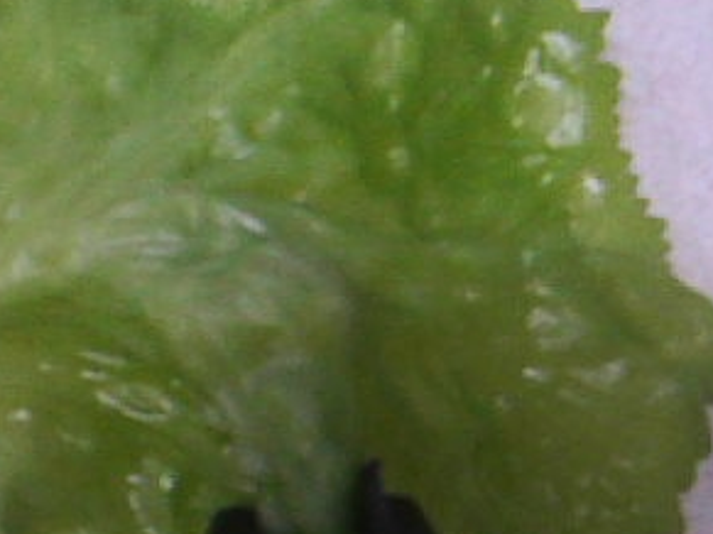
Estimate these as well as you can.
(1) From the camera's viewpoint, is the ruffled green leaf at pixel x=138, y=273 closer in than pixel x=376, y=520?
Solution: No.
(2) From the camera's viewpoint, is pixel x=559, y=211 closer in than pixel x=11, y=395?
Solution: No.
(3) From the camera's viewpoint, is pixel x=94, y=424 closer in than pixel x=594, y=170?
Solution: Yes.
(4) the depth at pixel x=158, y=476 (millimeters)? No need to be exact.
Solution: 136
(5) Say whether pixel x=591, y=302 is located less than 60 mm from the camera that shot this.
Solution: No.
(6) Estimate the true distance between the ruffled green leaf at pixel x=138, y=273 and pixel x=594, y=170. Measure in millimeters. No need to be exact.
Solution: 64
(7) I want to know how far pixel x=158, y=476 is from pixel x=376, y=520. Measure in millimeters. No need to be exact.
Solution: 37
